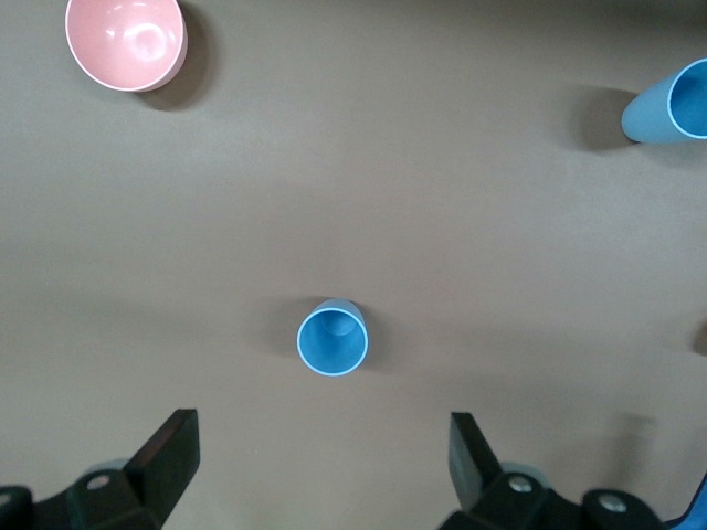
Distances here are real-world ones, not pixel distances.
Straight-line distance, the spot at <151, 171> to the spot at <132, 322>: 21 centimeters.
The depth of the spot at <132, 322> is 59 centimeters.
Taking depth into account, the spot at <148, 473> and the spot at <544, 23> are 61 centimeters apart.
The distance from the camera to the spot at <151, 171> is 56 centimeters.
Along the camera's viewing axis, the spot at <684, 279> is 55 centimeters out.
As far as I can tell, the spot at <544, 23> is 52 centimeters from the camera.
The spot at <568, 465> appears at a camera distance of 60 centimeters.
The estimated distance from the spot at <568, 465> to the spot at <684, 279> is 30 centimeters.
